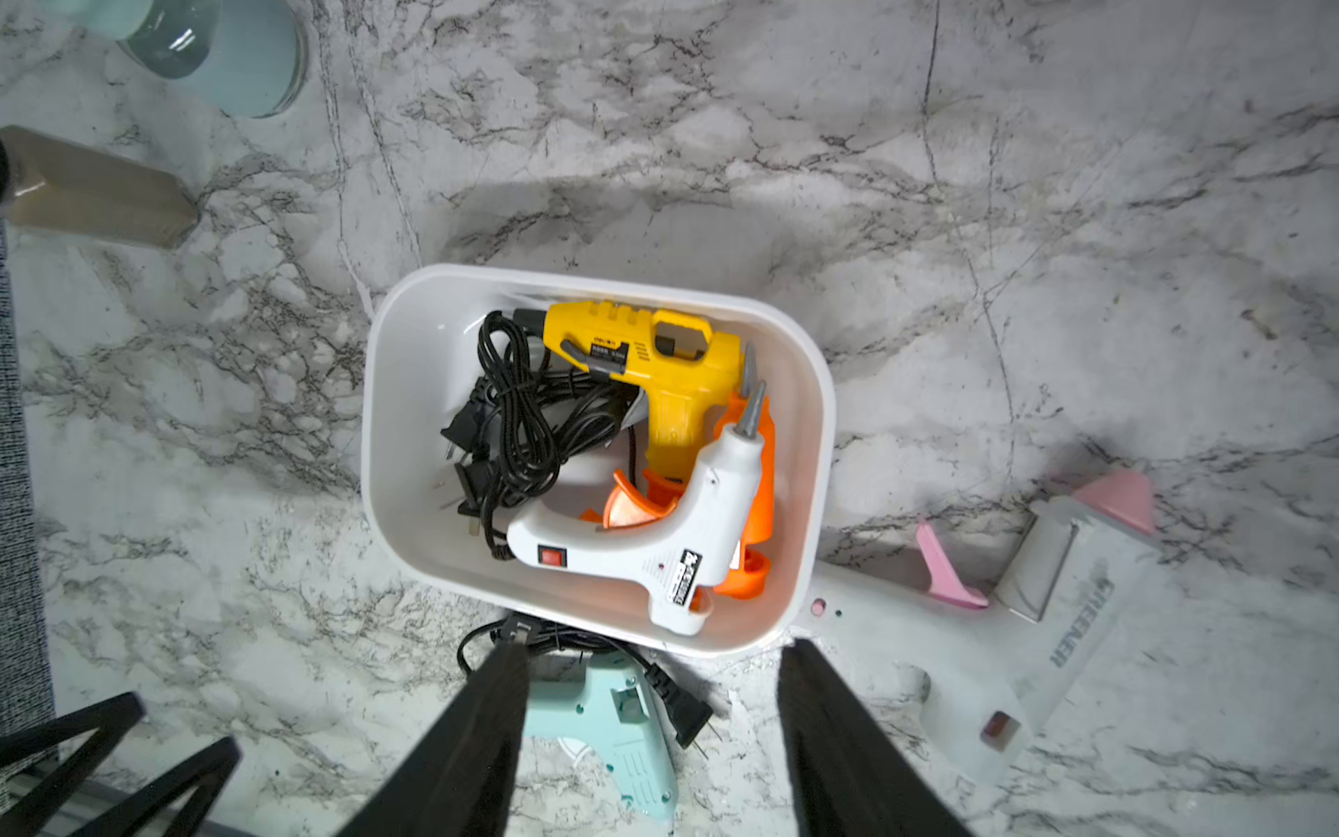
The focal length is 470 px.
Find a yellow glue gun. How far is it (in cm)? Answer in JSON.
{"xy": [634, 344], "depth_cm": 24.0}
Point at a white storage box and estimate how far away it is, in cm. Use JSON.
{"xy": [425, 329], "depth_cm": 28.1}
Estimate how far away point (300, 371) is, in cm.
34.3
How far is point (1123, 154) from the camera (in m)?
0.23
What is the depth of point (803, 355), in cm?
21.1
